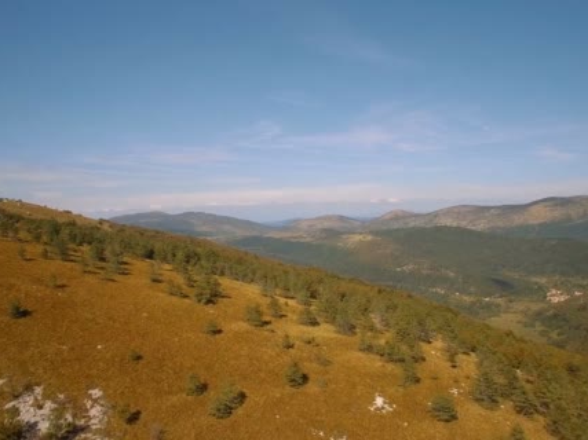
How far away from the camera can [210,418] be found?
45730 mm

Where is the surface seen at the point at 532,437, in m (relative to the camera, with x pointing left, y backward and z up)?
(-32.50, -55.45, -29.81)

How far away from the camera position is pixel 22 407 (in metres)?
40.8

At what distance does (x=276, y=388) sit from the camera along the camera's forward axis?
53.9 m

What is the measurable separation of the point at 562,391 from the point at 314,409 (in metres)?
46.2

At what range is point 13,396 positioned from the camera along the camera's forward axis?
136 feet

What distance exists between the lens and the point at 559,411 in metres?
60.8

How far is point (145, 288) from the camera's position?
78980mm

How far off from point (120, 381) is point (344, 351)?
123 feet

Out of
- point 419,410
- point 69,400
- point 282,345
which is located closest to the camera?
point 69,400

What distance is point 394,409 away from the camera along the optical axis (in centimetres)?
5441

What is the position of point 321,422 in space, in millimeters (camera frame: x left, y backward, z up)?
(-3245, -48255, -23834)

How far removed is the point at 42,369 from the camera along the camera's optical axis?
45888 mm

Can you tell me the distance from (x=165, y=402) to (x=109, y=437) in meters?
7.27

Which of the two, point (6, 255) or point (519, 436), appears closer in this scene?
point (519, 436)

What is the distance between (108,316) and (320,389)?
32.6 meters

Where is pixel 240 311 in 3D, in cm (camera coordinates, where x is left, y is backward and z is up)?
(1035, -8009, -1778)

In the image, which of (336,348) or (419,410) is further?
(336,348)

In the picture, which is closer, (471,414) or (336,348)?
(471,414)

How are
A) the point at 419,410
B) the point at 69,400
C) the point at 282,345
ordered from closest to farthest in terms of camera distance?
the point at 69,400 < the point at 419,410 < the point at 282,345

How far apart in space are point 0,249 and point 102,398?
49.4 m

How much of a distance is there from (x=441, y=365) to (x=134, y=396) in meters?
53.4

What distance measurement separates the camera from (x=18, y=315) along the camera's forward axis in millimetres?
54064
